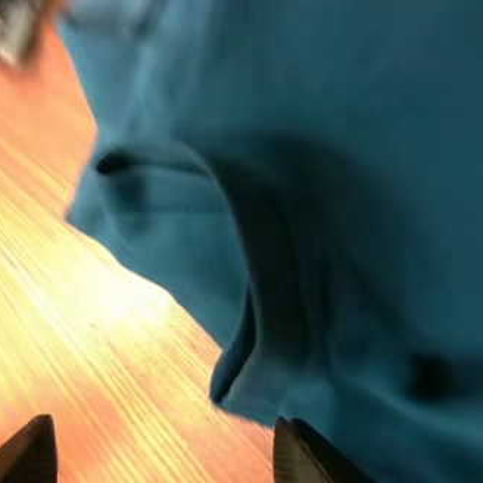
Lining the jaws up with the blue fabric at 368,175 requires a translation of 6 centimeters right and 3 centimeters up.
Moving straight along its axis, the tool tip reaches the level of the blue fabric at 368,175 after 8 centimeters.
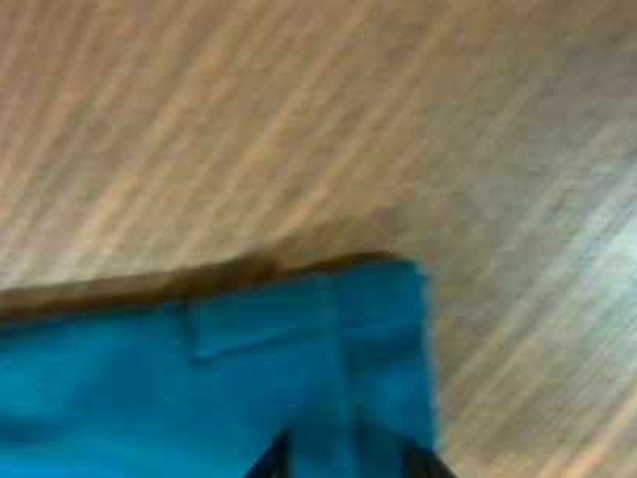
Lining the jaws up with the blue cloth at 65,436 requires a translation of 6 centimeters left and 0 centimeters up.
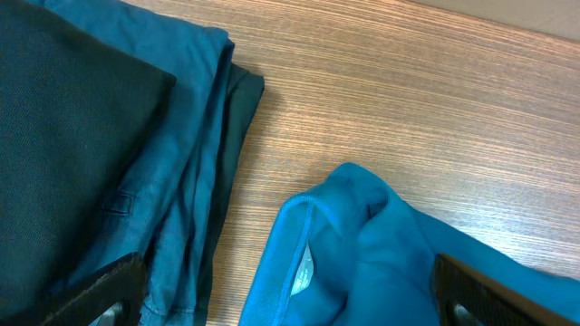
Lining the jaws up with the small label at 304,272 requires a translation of 1 centimeter right and 13 centimeters down.
